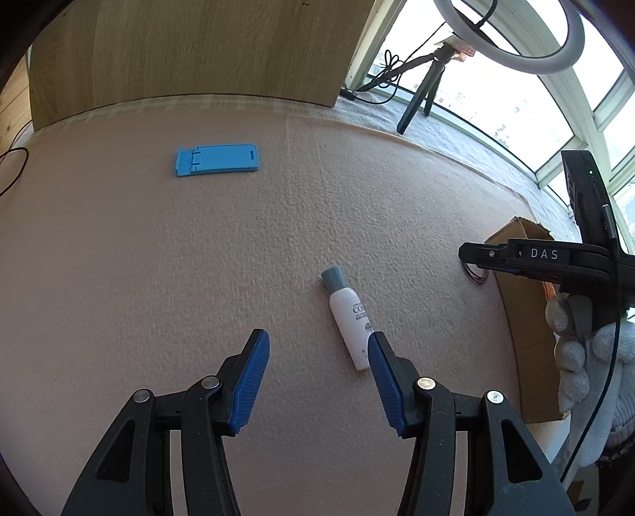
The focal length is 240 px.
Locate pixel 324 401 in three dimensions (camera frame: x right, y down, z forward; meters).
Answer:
(0.004, 0.084, 0.142)

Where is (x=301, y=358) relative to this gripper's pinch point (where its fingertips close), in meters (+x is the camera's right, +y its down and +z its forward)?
(-0.011, 0.022, 0.019)

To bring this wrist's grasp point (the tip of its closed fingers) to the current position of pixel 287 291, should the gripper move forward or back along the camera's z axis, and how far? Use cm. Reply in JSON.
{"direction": "forward", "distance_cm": 3.6}

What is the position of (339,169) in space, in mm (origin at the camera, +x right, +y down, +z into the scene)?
(21, -105, 237)

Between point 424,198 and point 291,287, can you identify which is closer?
point 291,287

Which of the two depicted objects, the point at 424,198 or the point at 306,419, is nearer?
the point at 306,419

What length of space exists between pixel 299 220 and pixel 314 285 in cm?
5.7

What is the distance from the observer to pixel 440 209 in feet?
0.876

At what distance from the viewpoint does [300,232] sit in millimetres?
190

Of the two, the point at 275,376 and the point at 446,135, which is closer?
the point at 275,376

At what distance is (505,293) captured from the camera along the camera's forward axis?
0.236 metres

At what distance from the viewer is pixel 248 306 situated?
0.504 feet

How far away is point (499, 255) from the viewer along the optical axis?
0.504 ft

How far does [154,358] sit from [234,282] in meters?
0.075

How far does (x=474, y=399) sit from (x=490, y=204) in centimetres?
39.5

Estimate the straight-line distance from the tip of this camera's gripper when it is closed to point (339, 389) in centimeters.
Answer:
4.9

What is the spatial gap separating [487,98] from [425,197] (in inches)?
20.18

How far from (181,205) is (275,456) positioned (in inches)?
7.58

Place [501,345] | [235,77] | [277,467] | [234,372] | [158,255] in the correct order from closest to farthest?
[234,372] < [277,467] < [158,255] < [501,345] < [235,77]

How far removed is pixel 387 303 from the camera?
0.611 ft

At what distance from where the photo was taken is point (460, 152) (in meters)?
0.398

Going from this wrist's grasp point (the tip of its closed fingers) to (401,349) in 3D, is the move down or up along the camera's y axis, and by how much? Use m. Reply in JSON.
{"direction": "down", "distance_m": 0.025}

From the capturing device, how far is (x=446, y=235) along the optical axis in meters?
0.249

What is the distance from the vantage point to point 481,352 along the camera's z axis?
197 mm

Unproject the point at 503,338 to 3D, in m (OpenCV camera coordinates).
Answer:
(0.214, 0.078, 0.216)

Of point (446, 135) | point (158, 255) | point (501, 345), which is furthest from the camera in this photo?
point (446, 135)

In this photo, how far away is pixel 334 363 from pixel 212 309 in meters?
0.087
